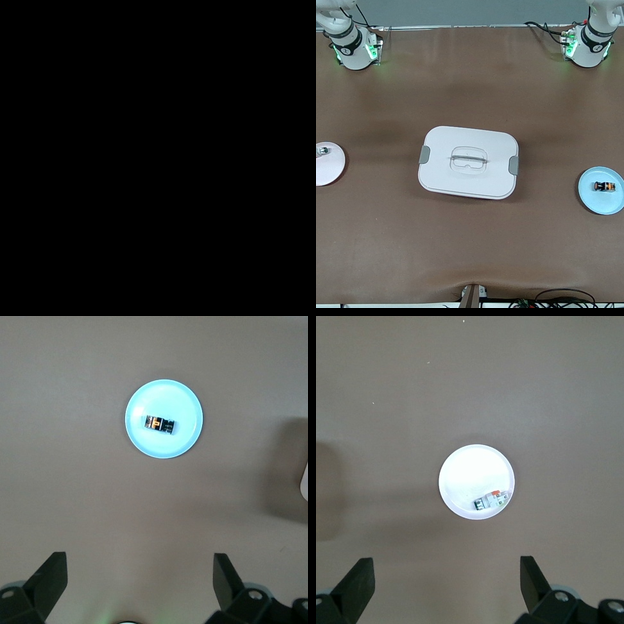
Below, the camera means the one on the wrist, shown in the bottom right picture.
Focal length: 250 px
| estimated width of the pale pink plate at pixel 462,483 (millimetres) | 186 |
| camera depth of the pale pink plate at pixel 462,483 (millimetres) | 623 |
